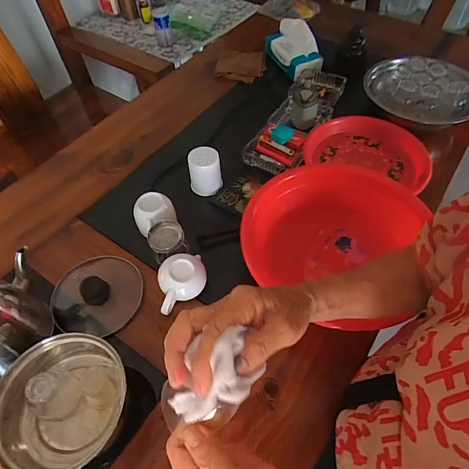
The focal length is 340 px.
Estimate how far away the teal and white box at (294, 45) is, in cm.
96.7
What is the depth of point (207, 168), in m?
0.679
